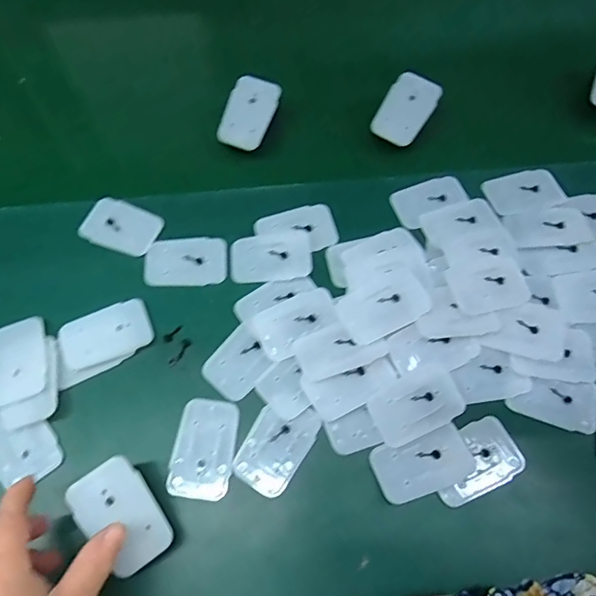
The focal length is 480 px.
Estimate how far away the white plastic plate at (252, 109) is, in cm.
47.4
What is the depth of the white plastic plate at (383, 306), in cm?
39.2
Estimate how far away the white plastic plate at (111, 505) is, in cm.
32.0
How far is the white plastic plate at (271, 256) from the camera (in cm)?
42.8
